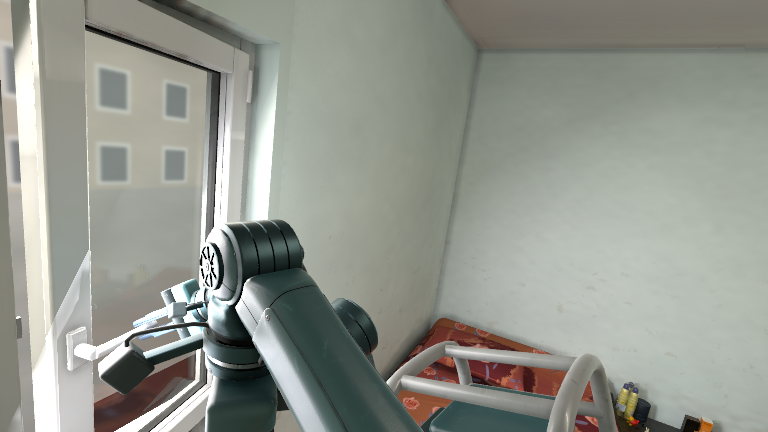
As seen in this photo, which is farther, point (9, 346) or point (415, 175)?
point (415, 175)

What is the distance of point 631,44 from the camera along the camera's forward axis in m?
2.037

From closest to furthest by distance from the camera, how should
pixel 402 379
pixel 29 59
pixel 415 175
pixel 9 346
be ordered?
pixel 402 379
pixel 29 59
pixel 9 346
pixel 415 175

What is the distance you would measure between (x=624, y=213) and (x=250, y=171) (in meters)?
2.224

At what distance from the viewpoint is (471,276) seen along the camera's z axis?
267.5cm

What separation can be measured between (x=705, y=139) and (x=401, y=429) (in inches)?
102.32

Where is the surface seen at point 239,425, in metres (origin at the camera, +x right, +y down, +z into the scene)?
(-0.102, 0.148, 0.248)

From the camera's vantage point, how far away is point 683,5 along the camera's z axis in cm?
152.9

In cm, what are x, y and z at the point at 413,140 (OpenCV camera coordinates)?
(15.1, -38.6, 179.9)

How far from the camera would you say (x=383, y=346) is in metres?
2.014

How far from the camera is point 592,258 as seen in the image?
2.295m

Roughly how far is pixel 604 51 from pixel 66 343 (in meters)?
2.729

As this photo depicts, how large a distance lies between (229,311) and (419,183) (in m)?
1.785

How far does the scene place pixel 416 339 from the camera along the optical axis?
2585mm

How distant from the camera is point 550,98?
2.308m

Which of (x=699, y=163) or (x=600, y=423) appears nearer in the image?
(x=600, y=423)

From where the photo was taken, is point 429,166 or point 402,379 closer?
point 402,379

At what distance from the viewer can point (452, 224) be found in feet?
8.857

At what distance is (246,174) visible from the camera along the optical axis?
1.007 m

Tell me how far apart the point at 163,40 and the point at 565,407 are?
831mm

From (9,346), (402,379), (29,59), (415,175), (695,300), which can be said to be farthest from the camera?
(695,300)

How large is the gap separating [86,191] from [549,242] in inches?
96.46

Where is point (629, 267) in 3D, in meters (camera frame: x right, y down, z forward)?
(1.542, 0.323, 2.208)
